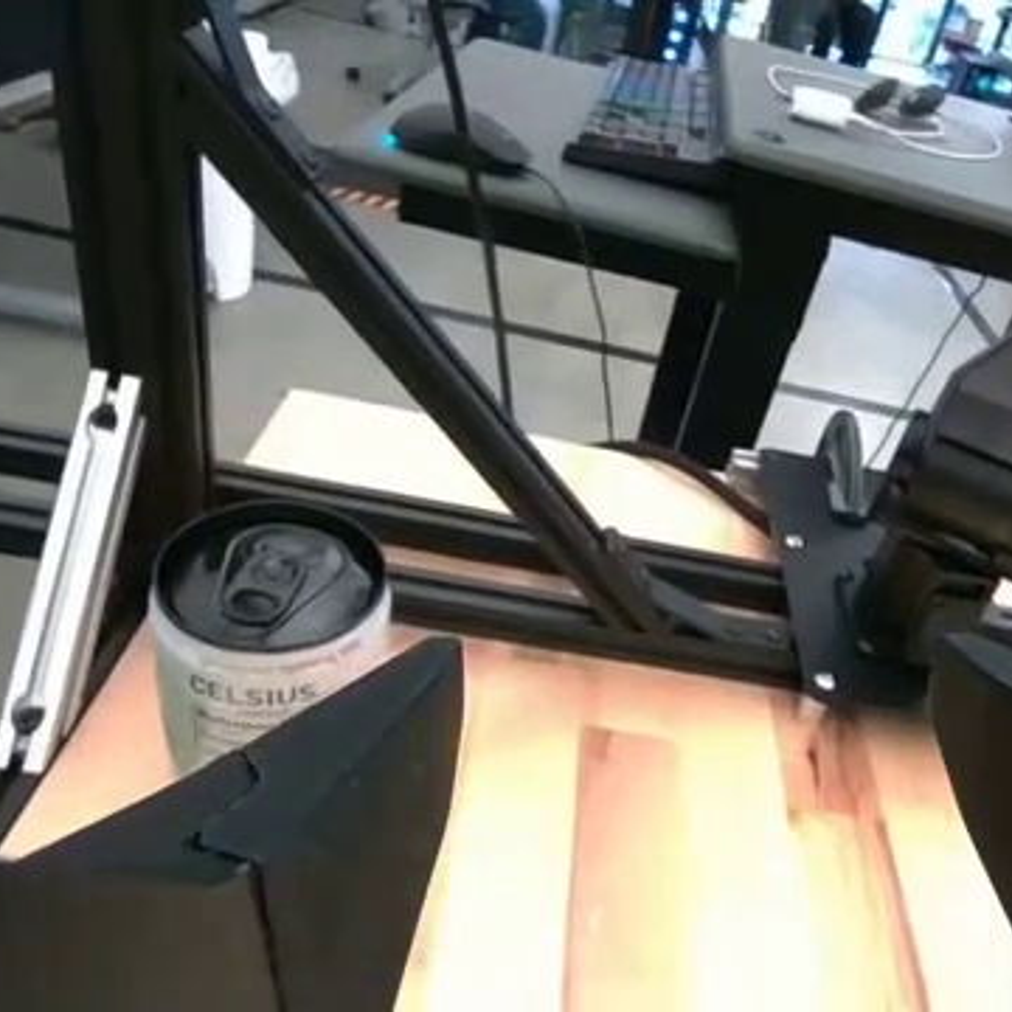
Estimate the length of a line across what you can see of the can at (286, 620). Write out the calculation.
Actual size ≈ 5.5 cm
Endpoints: (154, 653), (389, 595)
Apparent size = √((389 - 154)² + (653 - 595)²) = 242 px
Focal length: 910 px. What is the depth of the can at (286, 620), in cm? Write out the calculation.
Distance from the camera = focal length × actual size / apparent size = 910 × 5.5 / 242 = 20.7 cm
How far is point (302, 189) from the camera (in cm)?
31.6
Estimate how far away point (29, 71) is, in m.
2.759
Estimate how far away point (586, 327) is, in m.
2.594
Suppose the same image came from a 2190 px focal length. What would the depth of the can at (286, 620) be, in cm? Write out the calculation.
Distance from the camera = focal length × actual size / apparent size = 2190 × 5.5 / 242 = 49.8 cm
